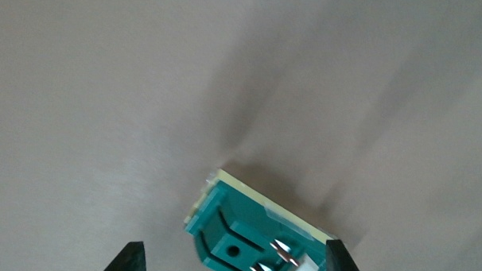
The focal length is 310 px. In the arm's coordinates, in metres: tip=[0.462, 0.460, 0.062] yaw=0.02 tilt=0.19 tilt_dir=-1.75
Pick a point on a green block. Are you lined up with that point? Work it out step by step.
Green block: at (254, 241)
Going straight down, the gripper lands at: (239, 219)
Error right in the image ~ 0.009 m
Error up in the image ~ -0.015 m
Image right, in the arm's axes = (cos(yaw), sin(yaw)) = (cos(0.02), sin(0.02)) = (1.000, 0.020)
Image up, in the arm's axes = (-sin(yaw), cos(yaw)) = (-0.020, 1.000)
Move = error right * image right + error up * image up = 0.009 * (1.000, 0.020) + (-0.015) * (-0.020, 1.000) = (0.009, -0.015) m
Target = tip + move = (0.462, 0.460) + (0.009, -0.015) = (0.471, 0.445) m
Distance to move = sqrt(0.009**2 + (-0.015)**2) = 0.017 m
Lined up (within 0.02 m)? 0.017 < 0.02, so yes
